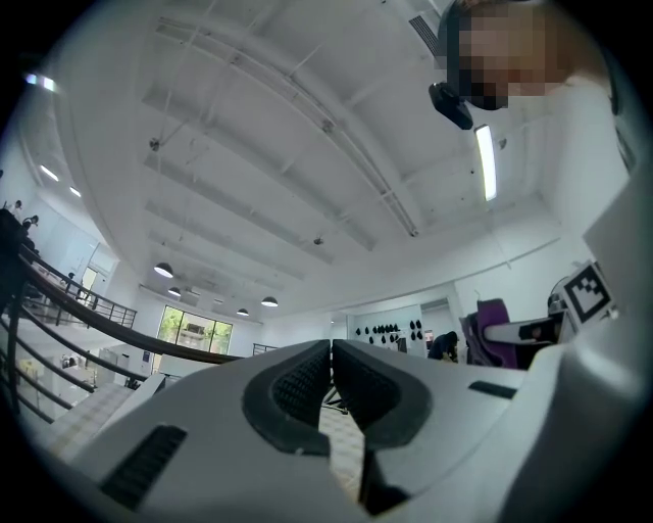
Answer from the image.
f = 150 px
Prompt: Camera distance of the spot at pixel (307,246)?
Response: approx. 167.2 in

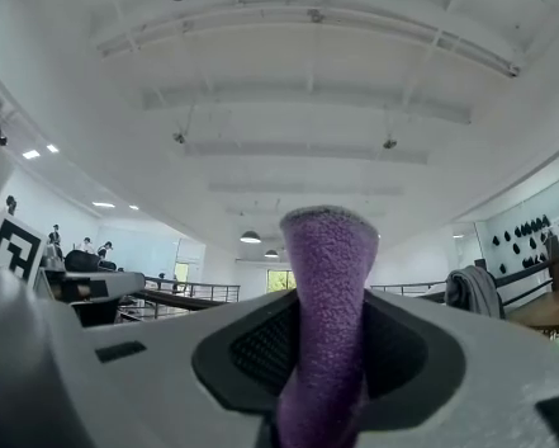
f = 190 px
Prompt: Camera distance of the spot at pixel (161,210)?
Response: approx. 179.3 in

